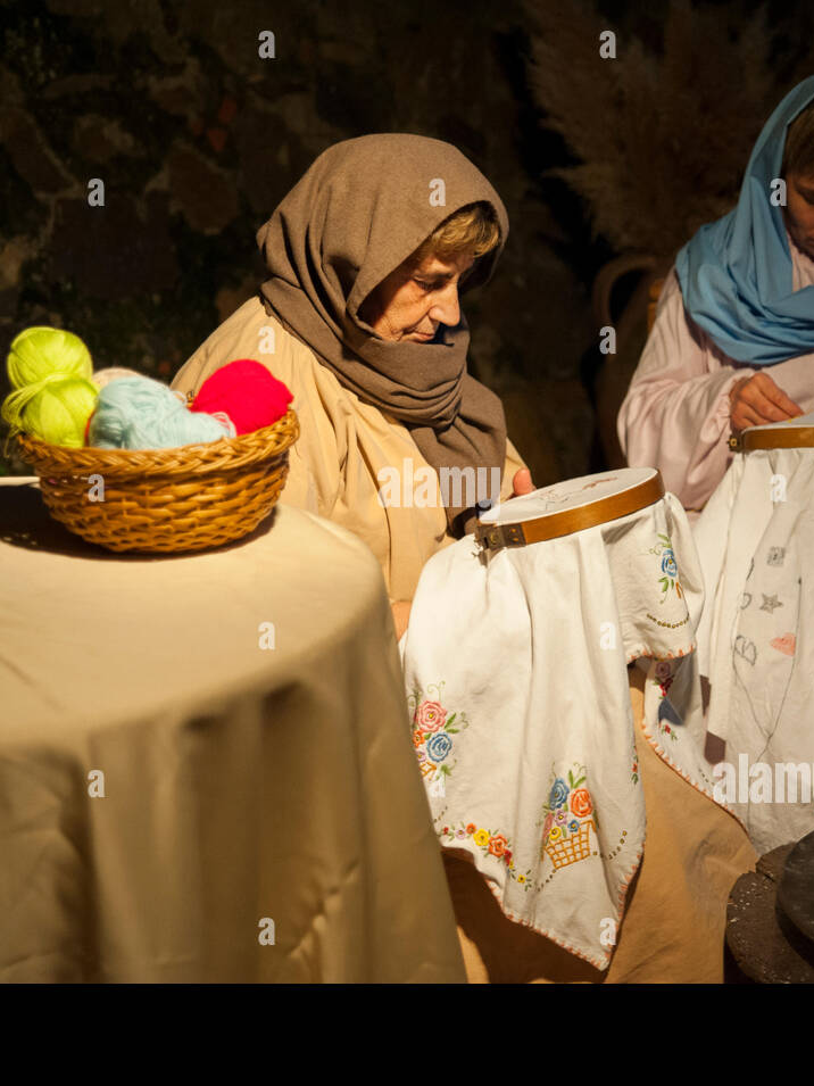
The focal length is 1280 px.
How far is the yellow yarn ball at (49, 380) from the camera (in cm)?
140.3
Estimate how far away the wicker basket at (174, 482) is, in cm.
135.5
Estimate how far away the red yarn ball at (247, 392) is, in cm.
148.4
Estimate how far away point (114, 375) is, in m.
1.606
